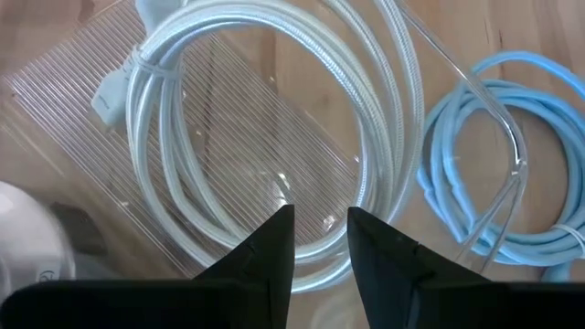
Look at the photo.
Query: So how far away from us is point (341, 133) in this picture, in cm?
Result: Its depth is about 19.7 cm.
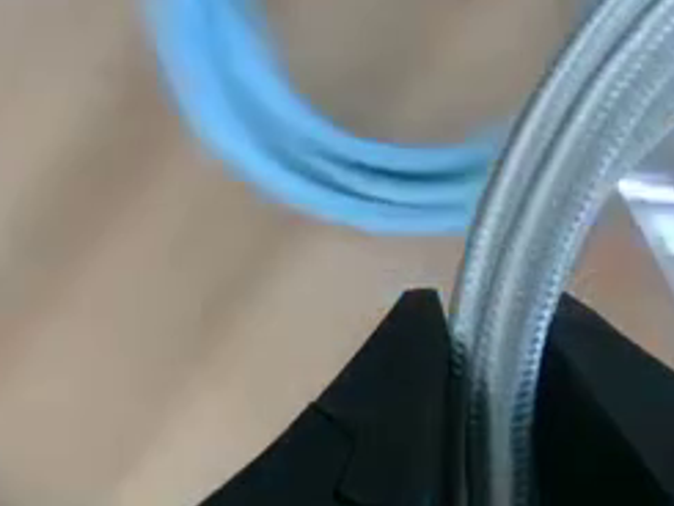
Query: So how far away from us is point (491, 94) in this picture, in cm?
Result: Its depth is about 25.5 cm.
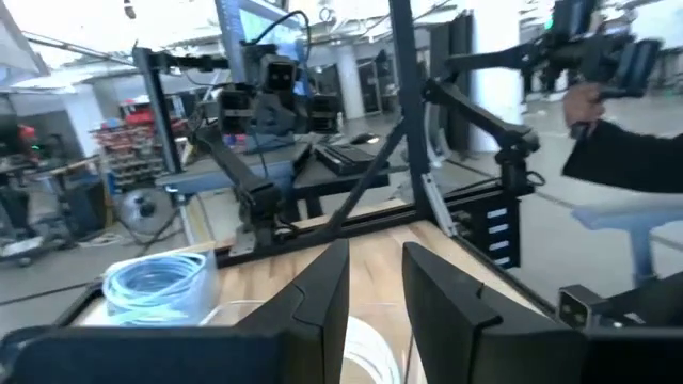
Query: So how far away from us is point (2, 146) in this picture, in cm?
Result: Its depth is about 358.1 cm.
